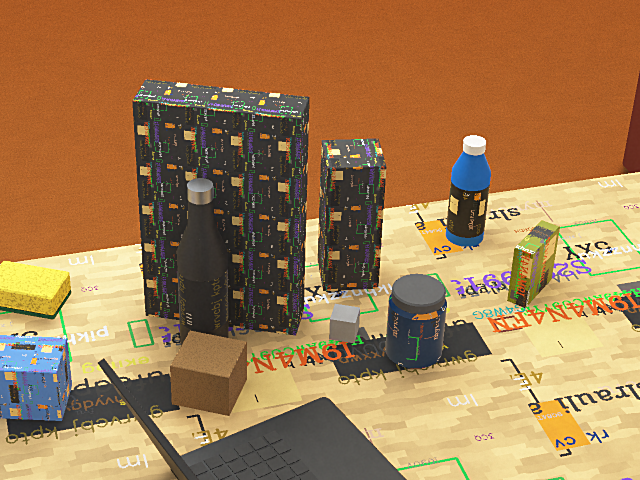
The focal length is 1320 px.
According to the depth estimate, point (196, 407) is one hundred fifty-four centimetres from the camera.
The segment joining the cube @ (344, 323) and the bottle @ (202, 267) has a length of twenty centimetres.
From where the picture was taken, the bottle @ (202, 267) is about one hundred fifty-four centimetres away.
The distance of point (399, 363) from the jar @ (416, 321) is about seven centimetres.
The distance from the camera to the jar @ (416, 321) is one hundred fifty-six centimetres.
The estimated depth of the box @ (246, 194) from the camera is one hundred fifty-five centimetres.
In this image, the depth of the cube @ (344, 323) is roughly one hundred sixty-three centimetres.
